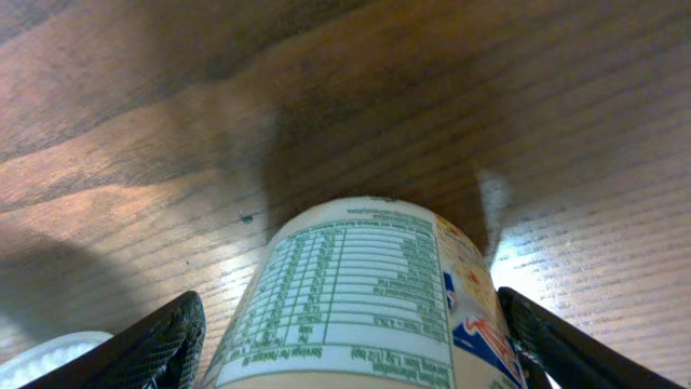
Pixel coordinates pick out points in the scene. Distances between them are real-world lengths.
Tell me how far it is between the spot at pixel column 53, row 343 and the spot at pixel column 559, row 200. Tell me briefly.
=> Somewhere around 195 millimetres.
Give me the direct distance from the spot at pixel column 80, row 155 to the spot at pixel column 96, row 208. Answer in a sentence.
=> The distance is about 19 millimetres.
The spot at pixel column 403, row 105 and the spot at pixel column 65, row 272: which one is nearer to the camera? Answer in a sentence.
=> The spot at pixel column 403, row 105 is closest.
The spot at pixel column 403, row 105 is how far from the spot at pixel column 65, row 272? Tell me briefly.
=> roughly 136 millimetres
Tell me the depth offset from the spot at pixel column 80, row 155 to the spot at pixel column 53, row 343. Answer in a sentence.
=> It's 46 millimetres deeper.
